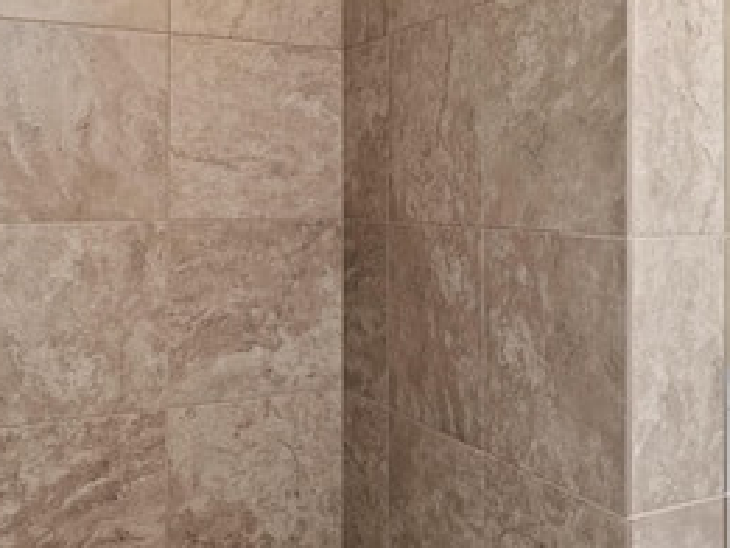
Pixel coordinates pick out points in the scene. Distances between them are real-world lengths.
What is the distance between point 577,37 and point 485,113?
250 millimetres

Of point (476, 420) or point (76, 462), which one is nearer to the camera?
point (476, 420)

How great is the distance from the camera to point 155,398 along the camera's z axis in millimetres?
1806

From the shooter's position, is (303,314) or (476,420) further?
(303,314)

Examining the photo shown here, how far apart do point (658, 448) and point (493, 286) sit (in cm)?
38

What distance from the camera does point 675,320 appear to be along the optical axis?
1.15 m

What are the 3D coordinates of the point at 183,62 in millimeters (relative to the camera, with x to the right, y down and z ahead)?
(-322, -390, 1779)

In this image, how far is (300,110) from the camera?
6.18ft

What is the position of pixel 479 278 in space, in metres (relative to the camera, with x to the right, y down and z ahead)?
(0.18, 0.01, 1.44)

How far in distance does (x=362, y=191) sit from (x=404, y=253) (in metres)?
0.21

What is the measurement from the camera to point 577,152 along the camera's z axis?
47.3 inches

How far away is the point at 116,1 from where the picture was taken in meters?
1.73

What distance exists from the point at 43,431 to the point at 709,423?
1.14 meters

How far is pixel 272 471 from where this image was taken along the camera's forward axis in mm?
1909

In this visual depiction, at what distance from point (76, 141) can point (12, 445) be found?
528 mm

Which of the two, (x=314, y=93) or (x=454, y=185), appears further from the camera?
(x=314, y=93)

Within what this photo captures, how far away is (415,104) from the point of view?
63.9 inches

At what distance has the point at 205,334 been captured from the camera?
1835 millimetres

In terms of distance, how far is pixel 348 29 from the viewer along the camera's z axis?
188cm

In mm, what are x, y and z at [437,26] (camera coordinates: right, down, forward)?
(125, -416, 1544)

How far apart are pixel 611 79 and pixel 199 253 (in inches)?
37.0
